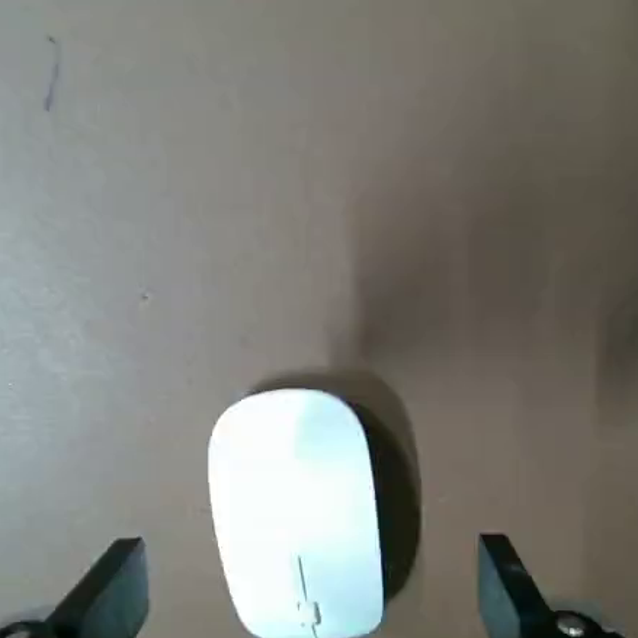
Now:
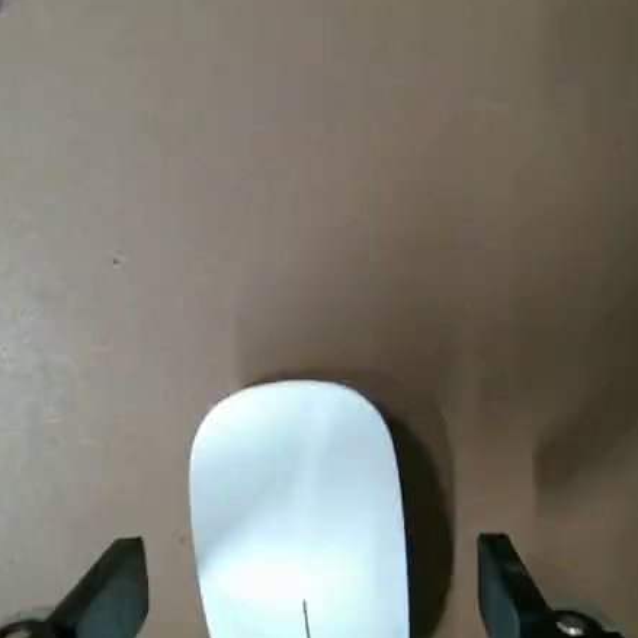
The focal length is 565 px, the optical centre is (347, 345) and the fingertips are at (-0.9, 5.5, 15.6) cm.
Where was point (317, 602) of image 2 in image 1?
[310, 559]
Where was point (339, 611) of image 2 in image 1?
[327, 568]
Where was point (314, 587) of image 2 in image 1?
[306, 548]
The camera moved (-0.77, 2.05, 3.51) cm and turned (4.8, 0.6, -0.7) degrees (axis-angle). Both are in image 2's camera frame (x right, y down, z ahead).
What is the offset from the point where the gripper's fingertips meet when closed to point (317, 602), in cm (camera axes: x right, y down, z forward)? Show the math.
In image 1: (310, 559)
Lens distortion: small
Without the rotation = (310, 559) rotated by (-4.8, -0.6, 0.7) degrees = (300, 615)
Parallax in x = 300 - 317 = -17 px
Pixels from centre = 300 - 347 = -47 px
Depth = (focal length · move right - pixels from centre · move ahead) / parallax = (565 · (-0.77) - (-47) · 3.51) / (-17) = (-435.05 - (-164.97)) / (-17) = -270.08 / (-17) = 15.9 cm
Right of the camera = (x - centre x) · depth / focal length = (317 - 347) · 15.9 / 565 = -0.8 cm
Down from the camera = (y - centre y) · depth / focal length = (602 - 345) · 15.9 / 565 = 7.2 cm
From the fingertips = (right, down, depth) - fingertips = (-0.8, 7.2, 15.9) - (-0.9, 5.5, 15.6) = (0.1, 1.7, 0.3) cm
Between the fingers? no
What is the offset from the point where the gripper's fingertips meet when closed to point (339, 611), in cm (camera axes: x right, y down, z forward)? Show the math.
In image 1: (327, 568)
Lens distortion: small
Without the rotation = (327, 568) rotated by (-4.8, -0.6, 0.7) degrees = (317, 625)
Parallax in x = 317 - 339 = -22 px
Pixels from centre = 317 - 347 = -30 px
Depth = (focal length · move right - pixels from centre · move ahead) / parallax = (565 · (-0.77) - (-30) · 3.51) / (-22) = (-435.05 - (-105.3)) / (-22) = -329.75 / (-22) = 15.0 cm
Right of the camera = (x - centre x) · depth / focal length = (339 - 347) · 15.0 / 565 = -0.2 cm
Down from the camera = (y - centre y) · depth / focal length = (611 - 345) · 15.0 / 565 = 7.1 cm
From the fingertips = (right, down, depth) - fingertips = (-0.2, 7.1, 15.0) - (-0.9, 5.5, 15.6) = (0.7, 1.6, -0.6) cm
Between the fingers? maybe
